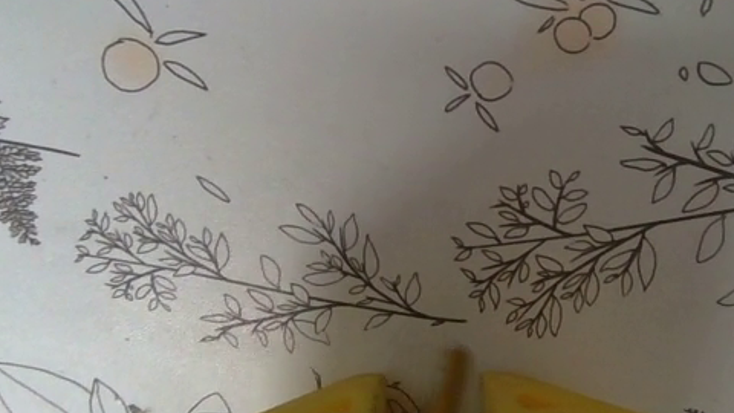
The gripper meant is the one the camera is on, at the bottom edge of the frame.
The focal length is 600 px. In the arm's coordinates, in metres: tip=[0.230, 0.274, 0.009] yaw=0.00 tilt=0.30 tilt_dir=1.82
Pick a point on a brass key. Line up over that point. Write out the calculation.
Brass key: pixel (447, 395)
Spot straight below the gripper: (434, 400)
Error right in the picture ≈ 0.002 m
Error up in the picture ≈ 0.001 m
Picture right, in the arm's axes = (cos(yaw), sin(yaw)) = (cos(0.00), sin(0.00)) = (1.000, 0.000)
Picture up, in the arm's axes = (-sin(yaw), cos(yaw)) = (0.000, 1.000)
Move = error right × picture right + error up × picture up = 0.002 × (1.000, 0.000) + 0.001 × (0.000, 1.000) = (0.002, 0.001) m
New position = tip + move = (0.230, 0.274) + (0.002, 0.001) = (0.232, 0.275) m
Length of the move = √(0.002² + 0.001²) = 0.002 m
Lined up to begin with (within 0.02 m)? 0.002 < 0.02, so yes
